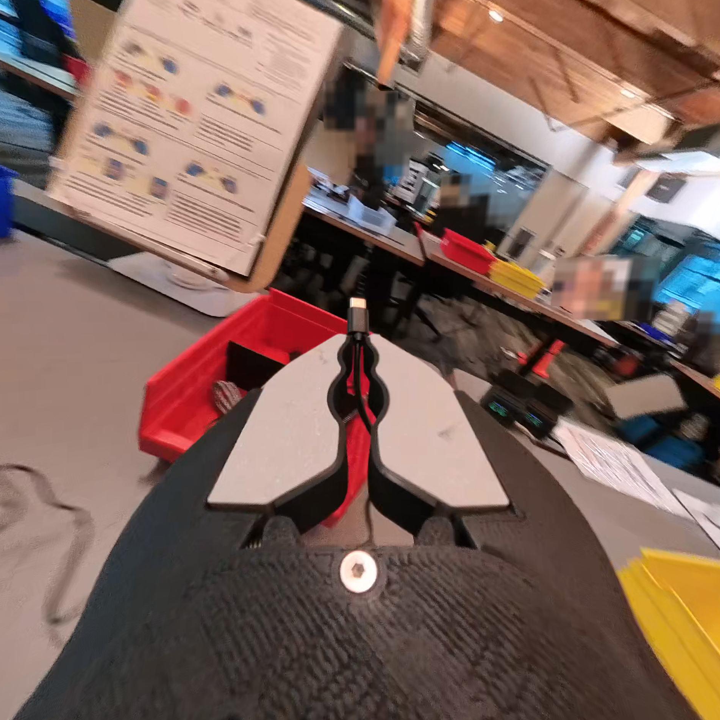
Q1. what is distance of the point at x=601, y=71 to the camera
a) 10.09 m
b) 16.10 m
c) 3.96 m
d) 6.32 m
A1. c

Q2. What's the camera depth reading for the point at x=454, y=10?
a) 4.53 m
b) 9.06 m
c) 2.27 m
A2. a

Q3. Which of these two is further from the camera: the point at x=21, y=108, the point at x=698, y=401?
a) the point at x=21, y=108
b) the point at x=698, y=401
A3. a

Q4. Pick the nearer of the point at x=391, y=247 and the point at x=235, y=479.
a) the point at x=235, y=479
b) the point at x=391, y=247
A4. a

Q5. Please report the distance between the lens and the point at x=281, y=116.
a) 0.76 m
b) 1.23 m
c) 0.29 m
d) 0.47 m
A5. d

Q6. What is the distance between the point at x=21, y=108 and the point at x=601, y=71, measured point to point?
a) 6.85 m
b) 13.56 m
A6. a

